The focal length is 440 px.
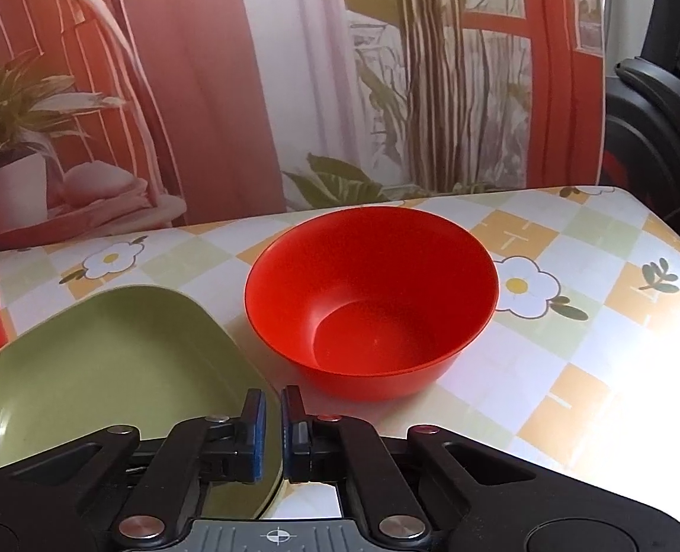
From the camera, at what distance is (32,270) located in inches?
13.44

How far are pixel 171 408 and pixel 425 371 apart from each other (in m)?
0.105

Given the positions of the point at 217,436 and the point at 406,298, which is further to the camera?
the point at 406,298

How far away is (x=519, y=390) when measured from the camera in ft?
0.678

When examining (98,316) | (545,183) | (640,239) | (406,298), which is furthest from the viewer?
(545,183)

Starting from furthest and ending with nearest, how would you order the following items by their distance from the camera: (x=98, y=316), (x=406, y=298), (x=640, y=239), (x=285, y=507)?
(x=640, y=239) → (x=406, y=298) → (x=98, y=316) → (x=285, y=507)

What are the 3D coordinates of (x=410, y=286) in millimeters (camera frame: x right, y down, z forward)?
(41, 6, 252)

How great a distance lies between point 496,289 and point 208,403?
13.3 cm

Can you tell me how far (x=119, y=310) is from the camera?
197 mm

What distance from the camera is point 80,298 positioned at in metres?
0.300

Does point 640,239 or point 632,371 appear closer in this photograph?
point 632,371

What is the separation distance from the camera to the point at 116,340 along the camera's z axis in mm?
194

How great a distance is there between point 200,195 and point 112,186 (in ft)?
0.344

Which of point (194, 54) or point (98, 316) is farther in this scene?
point (194, 54)

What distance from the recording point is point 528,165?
485 mm

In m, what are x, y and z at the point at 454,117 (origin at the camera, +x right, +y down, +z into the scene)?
(0.130, -0.173, 0.454)

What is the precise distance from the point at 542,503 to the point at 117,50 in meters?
0.461

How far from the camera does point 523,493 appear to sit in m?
0.065

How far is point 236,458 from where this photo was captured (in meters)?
0.089

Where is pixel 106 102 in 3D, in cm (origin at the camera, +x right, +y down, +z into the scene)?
(-23.5, -18.5, 38.7)

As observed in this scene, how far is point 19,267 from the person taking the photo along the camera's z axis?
34.9cm

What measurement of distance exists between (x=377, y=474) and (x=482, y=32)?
0.453 metres

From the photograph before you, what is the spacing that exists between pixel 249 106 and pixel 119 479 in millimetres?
418
